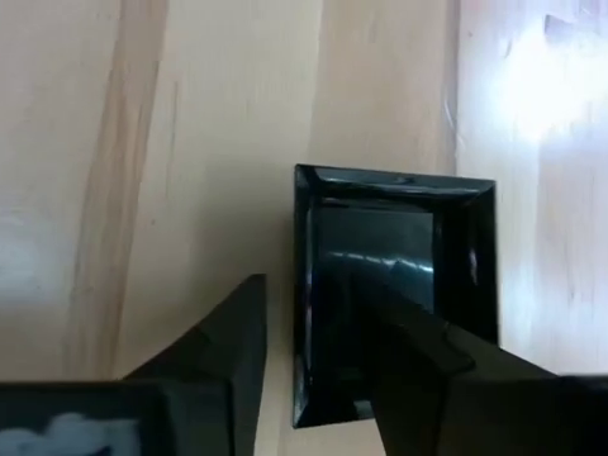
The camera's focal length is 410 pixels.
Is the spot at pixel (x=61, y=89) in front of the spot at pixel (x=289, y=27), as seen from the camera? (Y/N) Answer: Y
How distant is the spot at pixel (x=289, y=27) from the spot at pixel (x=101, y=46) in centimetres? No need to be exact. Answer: 5
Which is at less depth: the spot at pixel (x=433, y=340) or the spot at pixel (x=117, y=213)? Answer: spot at pixel (x=433, y=340)
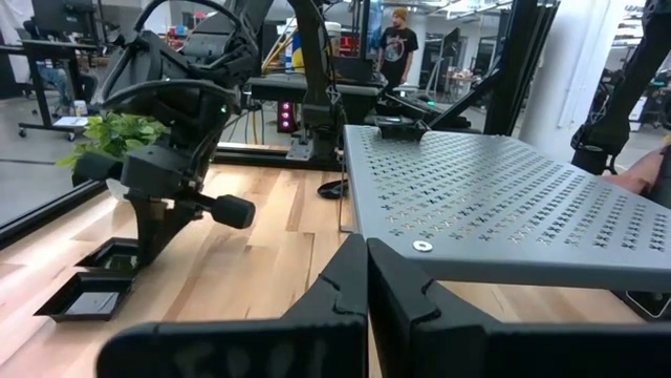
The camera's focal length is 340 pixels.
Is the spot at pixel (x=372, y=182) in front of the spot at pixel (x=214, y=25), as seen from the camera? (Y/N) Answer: Y
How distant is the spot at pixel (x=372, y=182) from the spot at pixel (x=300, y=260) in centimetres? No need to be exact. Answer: 23
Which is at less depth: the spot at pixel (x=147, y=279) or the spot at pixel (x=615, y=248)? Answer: spot at pixel (x=615, y=248)
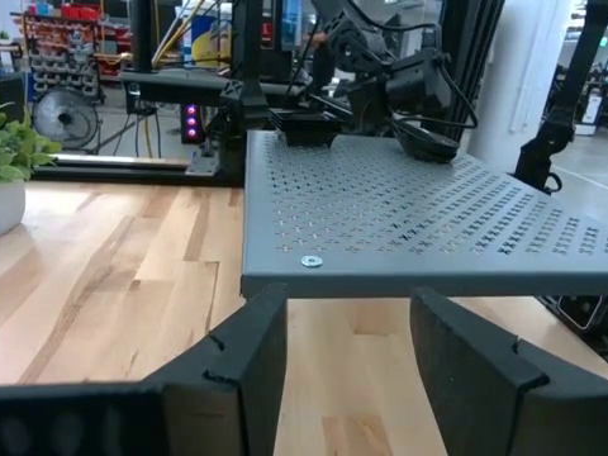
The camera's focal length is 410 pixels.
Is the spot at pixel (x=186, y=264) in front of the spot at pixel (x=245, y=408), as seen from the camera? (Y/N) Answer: N
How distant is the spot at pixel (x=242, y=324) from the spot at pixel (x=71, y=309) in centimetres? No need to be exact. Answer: 43
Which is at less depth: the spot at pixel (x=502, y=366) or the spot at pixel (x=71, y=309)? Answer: spot at pixel (x=502, y=366)
